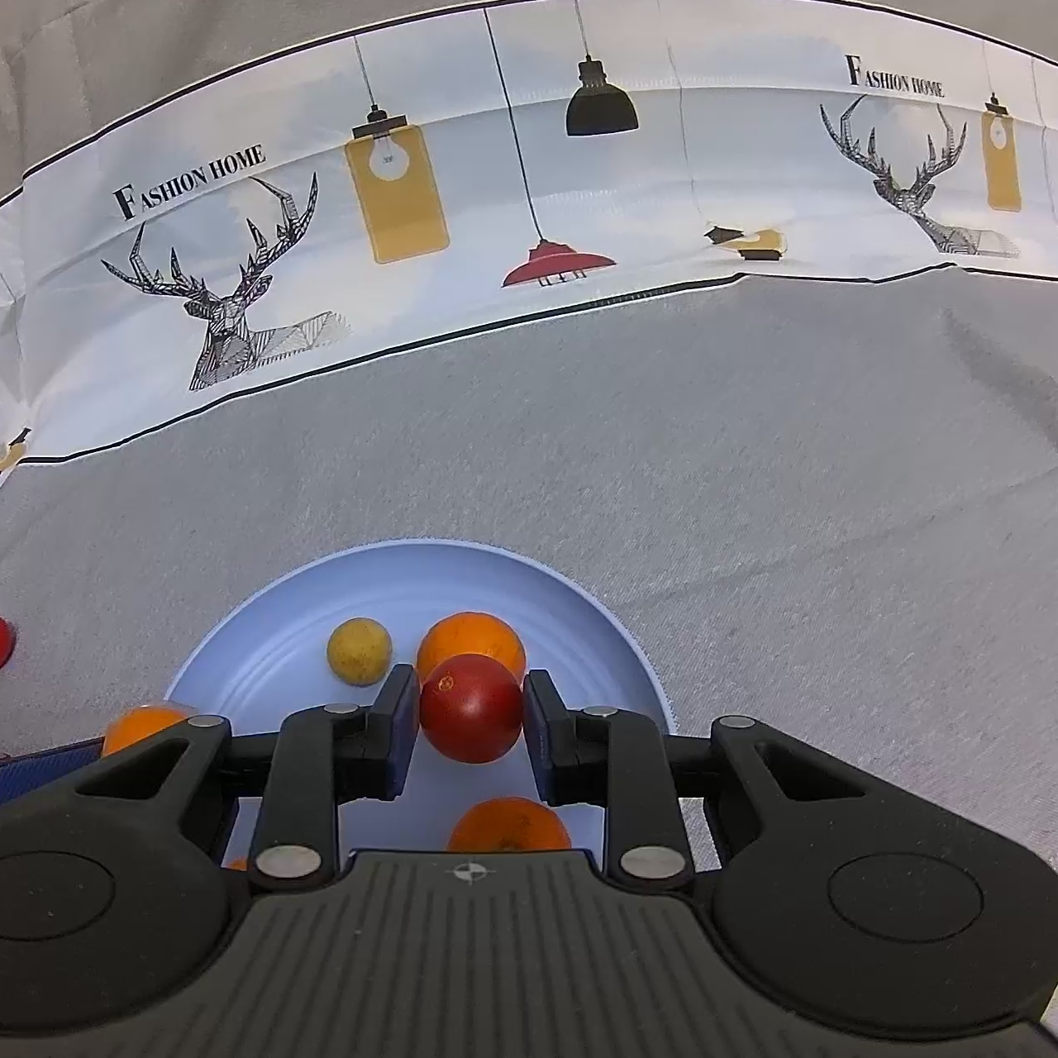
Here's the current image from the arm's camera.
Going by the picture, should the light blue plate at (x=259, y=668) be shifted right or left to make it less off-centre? Right
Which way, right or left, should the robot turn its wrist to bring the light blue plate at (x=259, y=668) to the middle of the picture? Left
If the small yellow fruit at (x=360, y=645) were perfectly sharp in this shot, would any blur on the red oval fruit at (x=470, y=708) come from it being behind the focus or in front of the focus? In front of the focus
